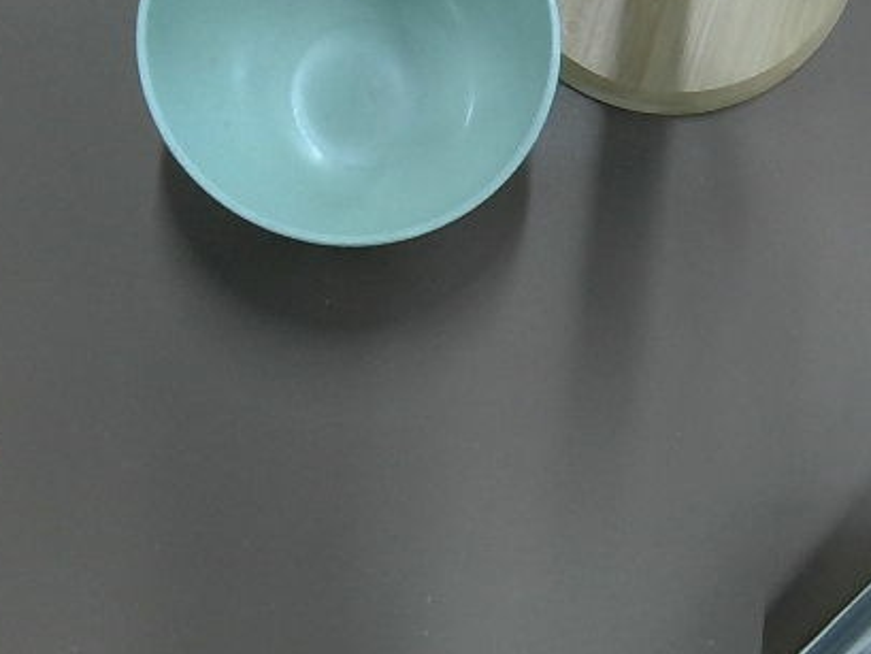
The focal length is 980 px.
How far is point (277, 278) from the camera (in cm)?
36.6
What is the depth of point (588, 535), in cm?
36.6
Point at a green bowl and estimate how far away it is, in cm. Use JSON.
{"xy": [350, 28], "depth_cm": 36.2}
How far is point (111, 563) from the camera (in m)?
0.355
